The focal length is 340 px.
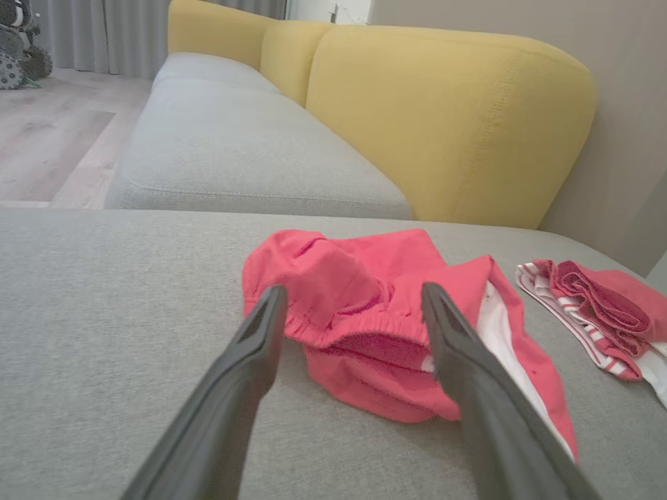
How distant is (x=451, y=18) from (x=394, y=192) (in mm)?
827

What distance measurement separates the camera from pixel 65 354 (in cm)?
20.5

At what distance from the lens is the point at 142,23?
2.866m

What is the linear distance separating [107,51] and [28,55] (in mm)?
802

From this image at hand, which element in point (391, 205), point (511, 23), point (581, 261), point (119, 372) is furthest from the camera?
point (511, 23)

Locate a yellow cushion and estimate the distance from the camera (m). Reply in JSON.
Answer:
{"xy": [449, 118], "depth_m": 0.692}

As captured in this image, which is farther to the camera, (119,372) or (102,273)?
(102,273)

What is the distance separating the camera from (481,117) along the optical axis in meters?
0.631

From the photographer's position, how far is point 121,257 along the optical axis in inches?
11.70

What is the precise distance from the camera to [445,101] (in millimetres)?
702

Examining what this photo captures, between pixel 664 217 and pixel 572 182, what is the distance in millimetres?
197

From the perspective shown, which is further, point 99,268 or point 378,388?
point 99,268

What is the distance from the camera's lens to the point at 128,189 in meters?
0.538

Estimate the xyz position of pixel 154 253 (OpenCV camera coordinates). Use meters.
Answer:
(-0.160, 0.004, 0.311)

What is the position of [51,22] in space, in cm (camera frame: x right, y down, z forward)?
(-217.2, -175.8, 266.5)

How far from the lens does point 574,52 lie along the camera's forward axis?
75.5cm

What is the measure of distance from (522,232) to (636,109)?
1.174ft

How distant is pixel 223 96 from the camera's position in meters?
1.107
